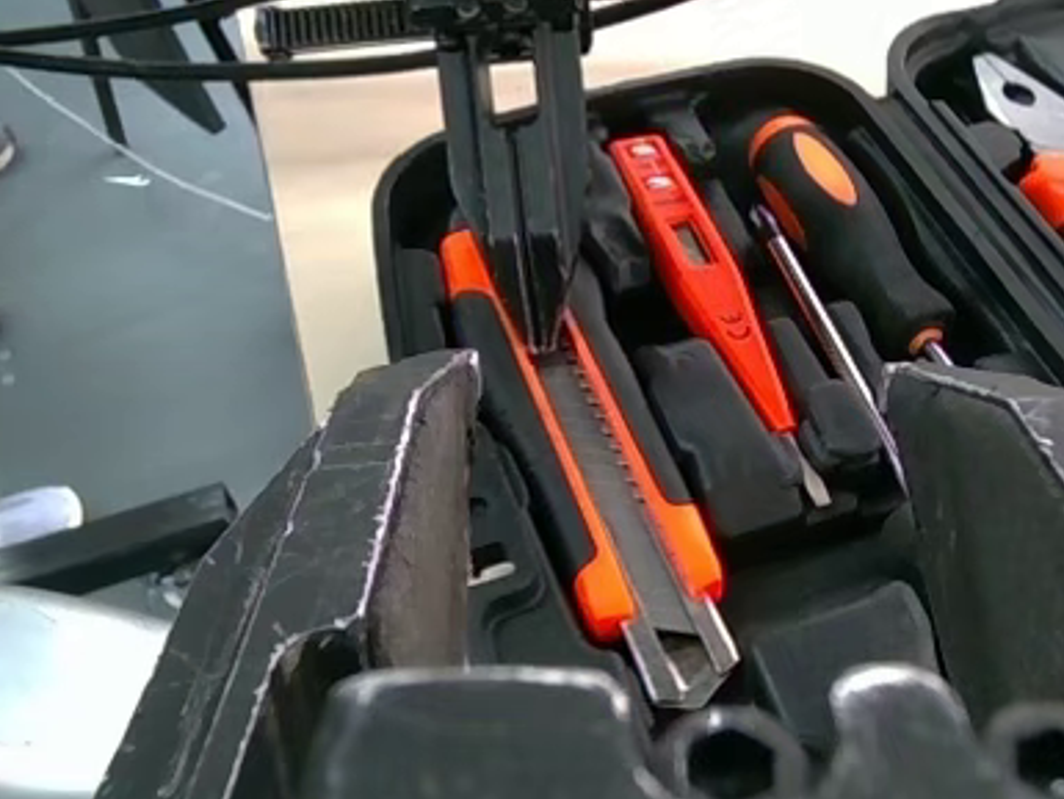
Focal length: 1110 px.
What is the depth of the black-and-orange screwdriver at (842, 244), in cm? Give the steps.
Real size ~ 2.3 cm
Endpoints: (811, 266), (886, 215)
Size in the image = sqrt((886 - 811)**2 + (266 - 215)**2) = 91 px
Depth = focal length * real size / size in the image = 1110 * 2.3 / 91 = 28.1 cm
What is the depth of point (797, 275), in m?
0.27
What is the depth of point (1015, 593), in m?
0.08
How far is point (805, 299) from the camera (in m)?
0.26
